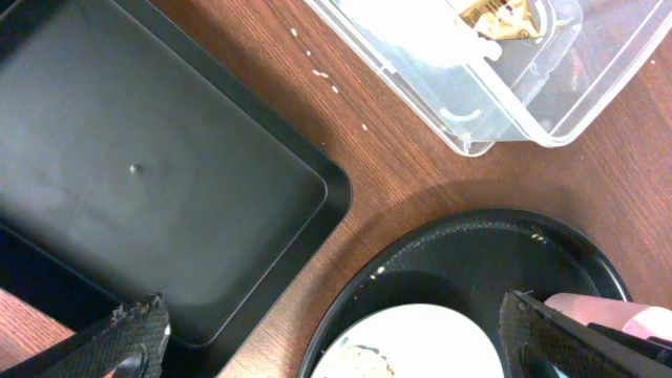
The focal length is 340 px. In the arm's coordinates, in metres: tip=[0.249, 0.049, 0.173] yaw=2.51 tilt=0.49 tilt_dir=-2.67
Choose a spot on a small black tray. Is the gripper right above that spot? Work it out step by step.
Small black tray: at (173, 197)
Where the gripper would land: (281, 226)
Offset right in the picture ≈ -0.081 m
Offset up in the picture ≈ 0.023 m
Picture right, in the arm's axes = (cos(yaw), sin(yaw)) = (cos(2.51), sin(2.51)) = (-0.807, 0.590)
Picture up, in the arm's axes = (-sin(yaw), cos(yaw)) = (-0.590, -0.807)
Move = offset right × picture right + offset up × picture up = -0.081 × (-0.807, 0.590) + 0.023 × (-0.590, -0.807) = (0.052, -0.066) m
Goal = tip + move = (0.249, 0.049) + (0.052, -0.066) = (0.301, -0.017) m
Length of the move = √(0.052² + (-0.066)²) = 0.084 m
Lined up (within 0.02 m)? 0.084 ≥ 0.02, so no
